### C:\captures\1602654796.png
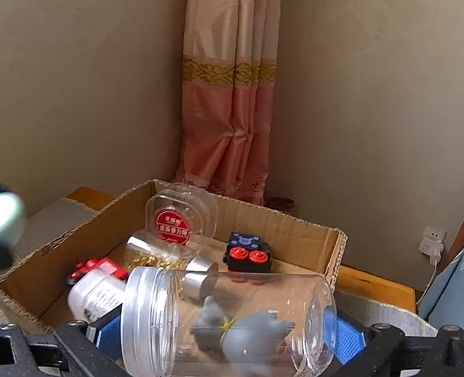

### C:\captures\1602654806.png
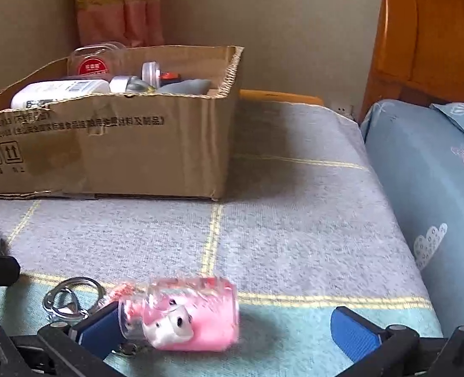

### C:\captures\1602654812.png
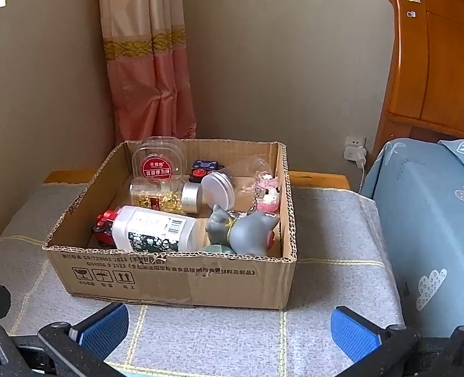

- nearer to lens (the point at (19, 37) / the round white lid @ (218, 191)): The round white lid @ (218, 191)
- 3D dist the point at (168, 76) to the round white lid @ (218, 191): 56.6 centimetres
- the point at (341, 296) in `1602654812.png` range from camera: 32.3 centimetres
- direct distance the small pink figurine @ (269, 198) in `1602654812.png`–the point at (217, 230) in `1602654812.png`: 10.4 centimetres
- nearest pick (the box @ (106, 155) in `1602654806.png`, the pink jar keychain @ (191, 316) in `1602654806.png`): The pink jar keychain
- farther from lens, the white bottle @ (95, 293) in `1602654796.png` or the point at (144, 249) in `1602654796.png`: The point at (144, 249) in `1602654796.png`
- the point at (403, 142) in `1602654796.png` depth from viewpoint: 90.3 centimetres
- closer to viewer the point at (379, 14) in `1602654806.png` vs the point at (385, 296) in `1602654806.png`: The point at (385, 296) in `1602654806.png`
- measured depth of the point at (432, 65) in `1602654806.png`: 81.4 centimetres
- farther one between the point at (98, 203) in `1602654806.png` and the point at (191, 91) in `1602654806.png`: The point at (191, 91) in `1602654806.png`
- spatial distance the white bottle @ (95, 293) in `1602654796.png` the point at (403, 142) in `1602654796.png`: 97.6 centimetres
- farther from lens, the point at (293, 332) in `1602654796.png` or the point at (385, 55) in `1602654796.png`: The point at (385, 55) in `1602654796.png`
